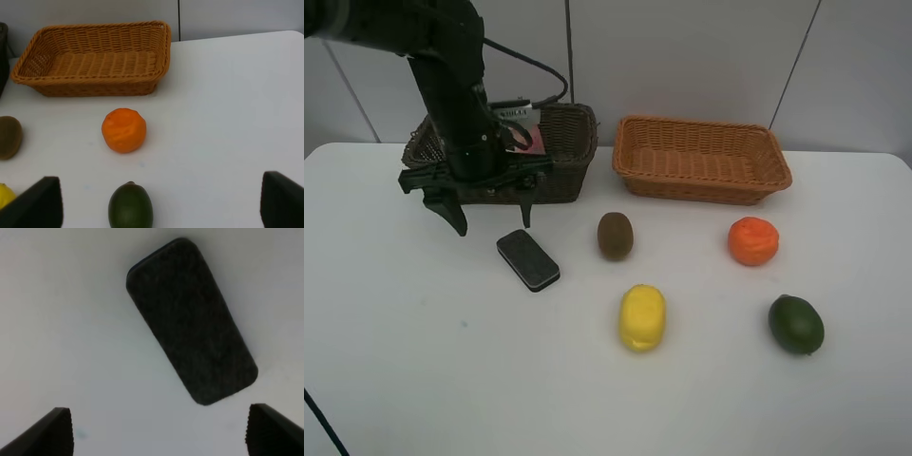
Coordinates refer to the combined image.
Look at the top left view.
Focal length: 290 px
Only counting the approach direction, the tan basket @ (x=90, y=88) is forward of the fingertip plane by 41.5 cm.
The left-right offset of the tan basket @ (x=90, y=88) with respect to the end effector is 11.6 cm left.
